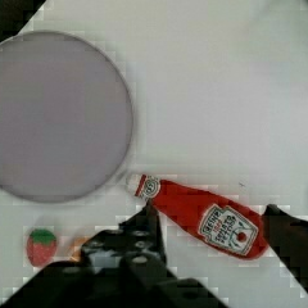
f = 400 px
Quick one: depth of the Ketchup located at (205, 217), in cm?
56.2
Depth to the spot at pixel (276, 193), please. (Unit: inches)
23.7
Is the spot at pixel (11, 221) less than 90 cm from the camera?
Yep.
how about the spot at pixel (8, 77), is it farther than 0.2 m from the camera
Yep.
